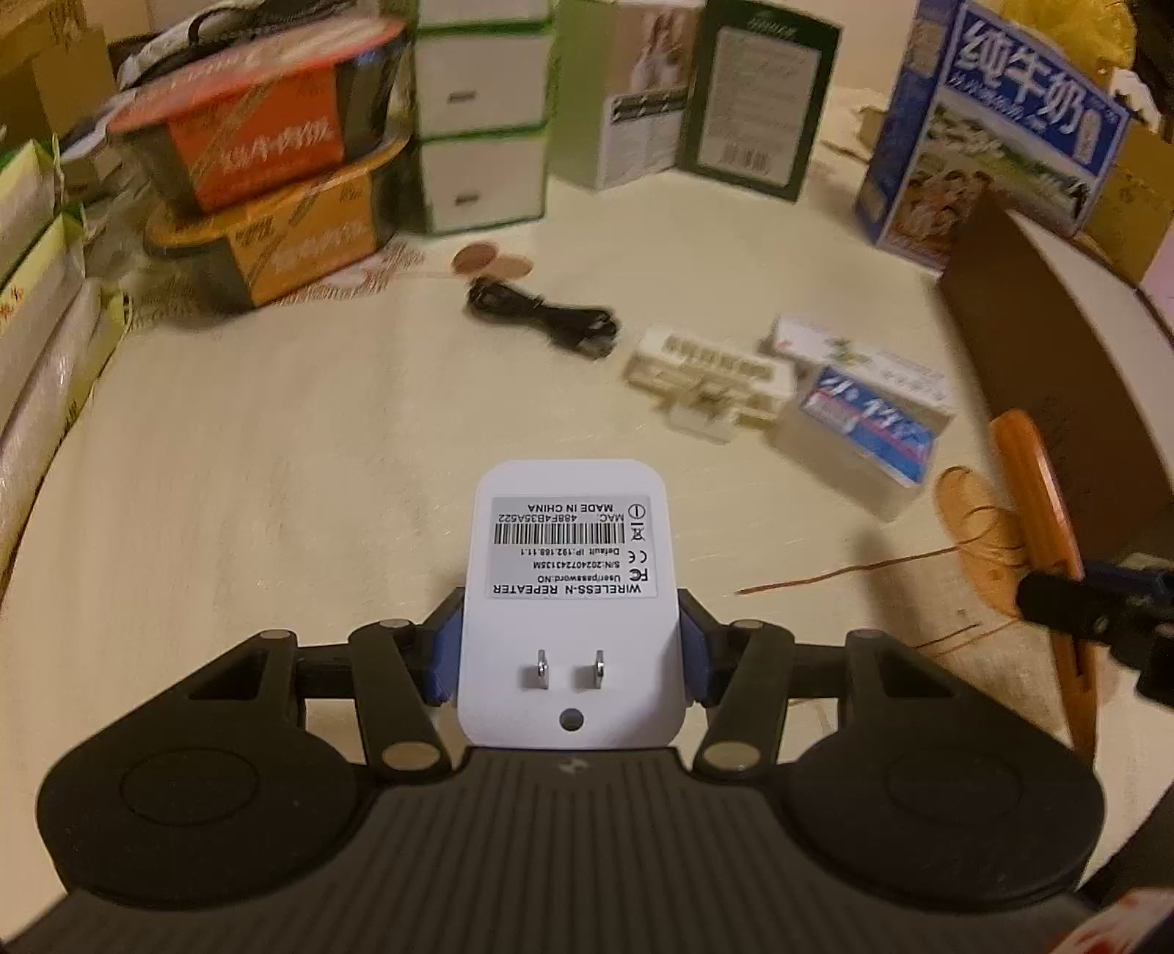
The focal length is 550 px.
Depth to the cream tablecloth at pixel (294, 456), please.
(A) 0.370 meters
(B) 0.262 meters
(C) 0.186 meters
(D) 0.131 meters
(B)
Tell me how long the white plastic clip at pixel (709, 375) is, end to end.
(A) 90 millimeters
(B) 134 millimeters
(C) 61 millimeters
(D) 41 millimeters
(A)
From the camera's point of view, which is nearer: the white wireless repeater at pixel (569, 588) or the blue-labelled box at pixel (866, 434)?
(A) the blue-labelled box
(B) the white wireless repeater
(B)
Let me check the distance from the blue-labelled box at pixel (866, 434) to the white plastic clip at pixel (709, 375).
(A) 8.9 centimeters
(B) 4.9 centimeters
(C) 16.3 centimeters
(A)
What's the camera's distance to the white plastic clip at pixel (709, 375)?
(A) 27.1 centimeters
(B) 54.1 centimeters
(A)
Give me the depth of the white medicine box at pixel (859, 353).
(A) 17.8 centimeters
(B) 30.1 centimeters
(B)
